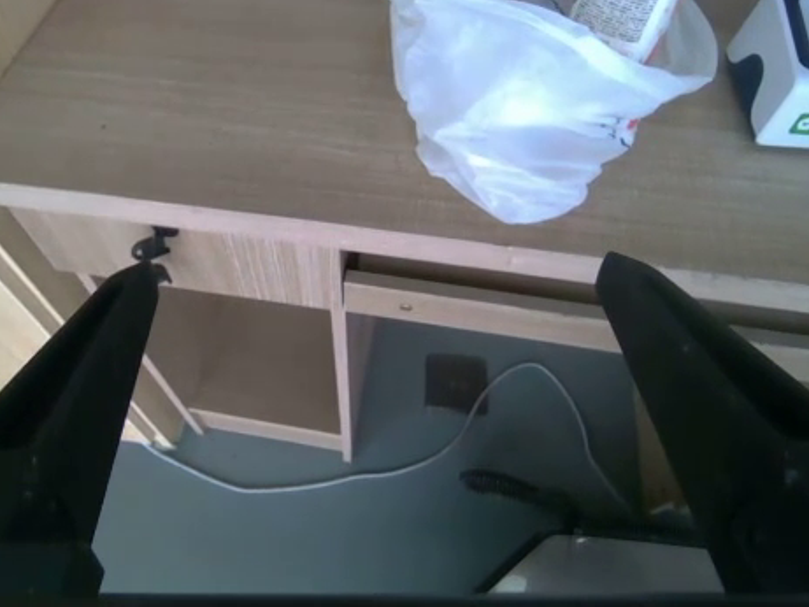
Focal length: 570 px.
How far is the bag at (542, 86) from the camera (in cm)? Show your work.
Physical size ≈ 12.5 cm
Edge pixels: (530, 222), (550, 9)
Size in pixels = sqrt((550 - 530)^2 + (222 - 9)^2) = 214 px
Depth = focal length * physical size / size in pixels = 570 * 12.5 / 214 = 33.3 cm
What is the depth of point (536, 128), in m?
0.344
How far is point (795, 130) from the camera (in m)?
0.393
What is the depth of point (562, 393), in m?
1.057
